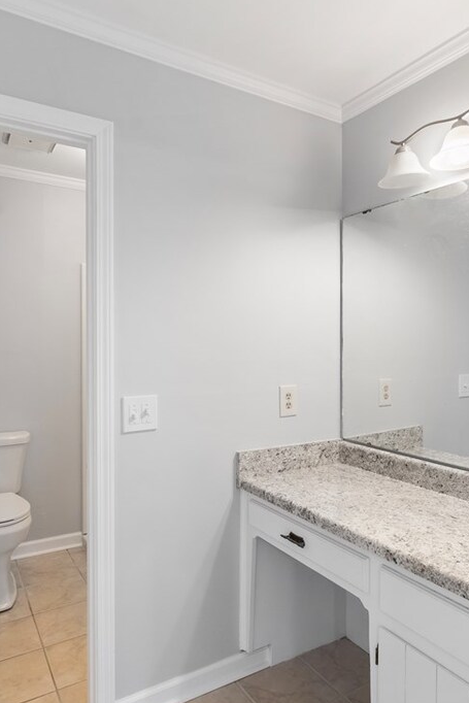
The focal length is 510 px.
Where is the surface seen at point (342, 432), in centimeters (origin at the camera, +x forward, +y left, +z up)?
(218, -47, -36)

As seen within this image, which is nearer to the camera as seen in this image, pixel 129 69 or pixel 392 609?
pixel 392 609

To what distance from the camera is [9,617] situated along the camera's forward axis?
2.38 metres

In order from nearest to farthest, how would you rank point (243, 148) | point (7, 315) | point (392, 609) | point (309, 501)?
point (392, 609) → point (309, 501) → point (243, 148) → point (7, 315)

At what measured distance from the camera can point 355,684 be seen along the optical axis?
1879 millimetres

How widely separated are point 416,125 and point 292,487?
55.0 inches

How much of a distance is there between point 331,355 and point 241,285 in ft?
1.72

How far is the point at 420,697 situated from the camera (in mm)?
1149

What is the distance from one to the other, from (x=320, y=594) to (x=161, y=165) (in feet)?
5.97

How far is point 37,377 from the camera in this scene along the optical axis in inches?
122

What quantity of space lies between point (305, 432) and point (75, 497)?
184cm

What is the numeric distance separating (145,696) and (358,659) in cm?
90

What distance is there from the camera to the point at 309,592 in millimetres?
2072

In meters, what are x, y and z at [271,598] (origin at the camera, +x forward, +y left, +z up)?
(1.97, -0.15, -0.99)

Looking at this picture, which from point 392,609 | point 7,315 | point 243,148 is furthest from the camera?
point 7,315

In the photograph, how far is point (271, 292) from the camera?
200cm

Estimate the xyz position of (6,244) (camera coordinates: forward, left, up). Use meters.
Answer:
(3.03, 1.33, 0.62)

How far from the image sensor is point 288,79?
78.0 inches

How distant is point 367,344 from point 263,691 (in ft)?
4.64

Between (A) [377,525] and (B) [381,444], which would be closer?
(A) [377,525]

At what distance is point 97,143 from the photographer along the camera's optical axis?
166 cm

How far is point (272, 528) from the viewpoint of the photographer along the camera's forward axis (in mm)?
1743

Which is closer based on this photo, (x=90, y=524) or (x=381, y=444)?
(x=90, y=524)
